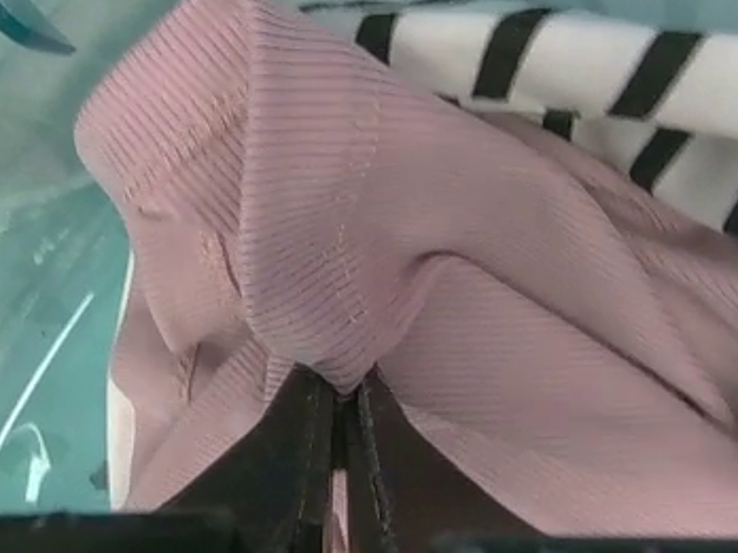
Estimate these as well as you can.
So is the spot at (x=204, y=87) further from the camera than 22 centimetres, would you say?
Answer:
Nope
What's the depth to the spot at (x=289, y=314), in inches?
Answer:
It's 4.7 inches away.
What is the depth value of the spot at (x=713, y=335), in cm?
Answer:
14.2 centimetres from the camera.
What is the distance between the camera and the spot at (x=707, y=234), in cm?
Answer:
About 13.8 centimetres.
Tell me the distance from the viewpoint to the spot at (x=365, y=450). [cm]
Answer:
The spot at (x=365, y=450) sits about 10.0 centimetres away.
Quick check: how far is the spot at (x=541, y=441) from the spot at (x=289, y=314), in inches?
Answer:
It's about 2.0 inches.
